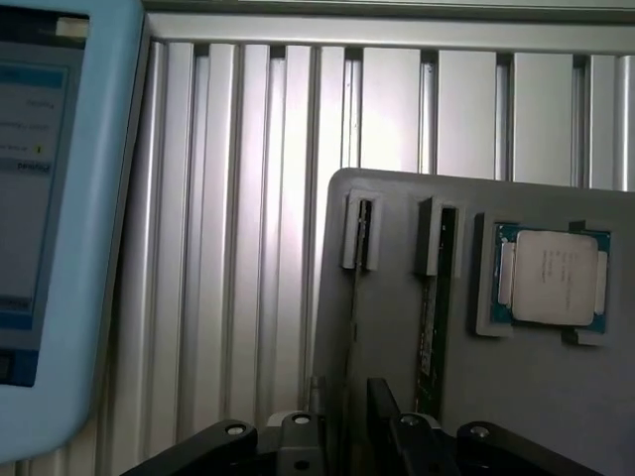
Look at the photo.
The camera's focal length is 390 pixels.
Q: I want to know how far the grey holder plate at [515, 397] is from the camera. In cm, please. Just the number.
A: 18.8
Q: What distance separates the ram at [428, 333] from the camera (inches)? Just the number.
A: 7.0
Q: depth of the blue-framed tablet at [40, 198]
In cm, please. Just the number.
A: 16.8
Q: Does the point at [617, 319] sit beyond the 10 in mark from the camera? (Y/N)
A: N.
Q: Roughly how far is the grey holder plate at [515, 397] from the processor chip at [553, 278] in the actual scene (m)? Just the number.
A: 0.061
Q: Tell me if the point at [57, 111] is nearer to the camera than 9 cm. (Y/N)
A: N.
